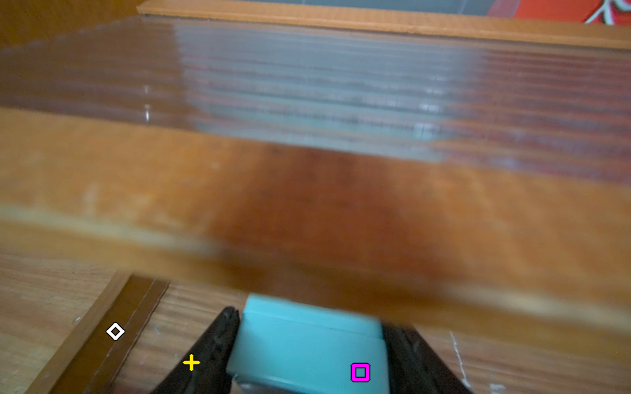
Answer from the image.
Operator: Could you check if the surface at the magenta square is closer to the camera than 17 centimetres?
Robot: Yes
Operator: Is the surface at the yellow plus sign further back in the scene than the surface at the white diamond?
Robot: No
